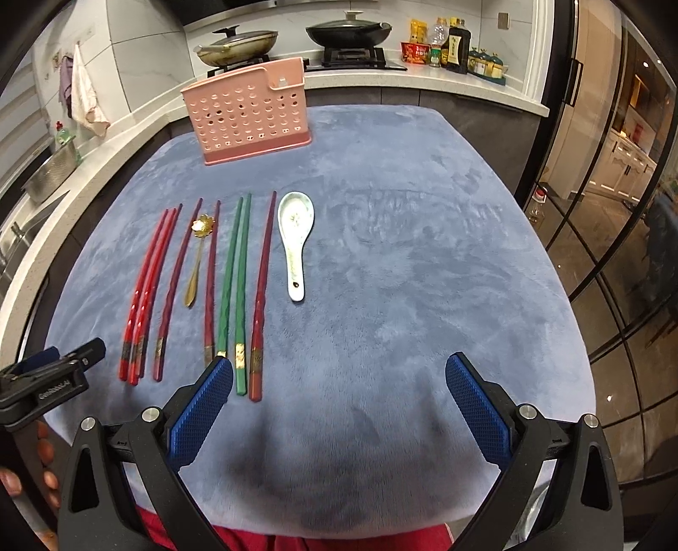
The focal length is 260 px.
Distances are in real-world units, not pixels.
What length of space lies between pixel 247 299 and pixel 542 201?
1.44 m

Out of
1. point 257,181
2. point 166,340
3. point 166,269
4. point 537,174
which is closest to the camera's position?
point 166,340

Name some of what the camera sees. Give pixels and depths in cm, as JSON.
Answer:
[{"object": "pink perforated holder", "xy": [250, 114], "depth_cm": 31.0}, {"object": "gold spoon", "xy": [191, 290], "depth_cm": 22.2}, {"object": "white ceramic spoon", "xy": [296, 237], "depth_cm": 24.5}]

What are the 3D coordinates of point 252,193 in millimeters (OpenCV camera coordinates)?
(-112, -115, 305)

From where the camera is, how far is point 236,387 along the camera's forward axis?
0.17 metres

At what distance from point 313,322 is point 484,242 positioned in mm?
190

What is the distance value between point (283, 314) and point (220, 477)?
13.9cm

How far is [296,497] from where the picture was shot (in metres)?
0.13

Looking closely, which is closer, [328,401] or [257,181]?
[328,401]

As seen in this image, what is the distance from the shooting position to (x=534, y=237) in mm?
247

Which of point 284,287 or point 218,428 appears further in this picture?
point 284,287

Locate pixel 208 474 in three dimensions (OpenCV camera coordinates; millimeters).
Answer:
(-95, 136, 132)

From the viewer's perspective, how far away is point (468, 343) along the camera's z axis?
0.18 m

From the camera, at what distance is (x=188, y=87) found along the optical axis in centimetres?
25.4

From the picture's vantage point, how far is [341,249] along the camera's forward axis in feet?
0.80

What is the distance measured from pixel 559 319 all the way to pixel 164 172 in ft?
2.07

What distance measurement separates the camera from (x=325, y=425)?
15.7 cm

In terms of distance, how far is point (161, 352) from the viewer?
0.19 m
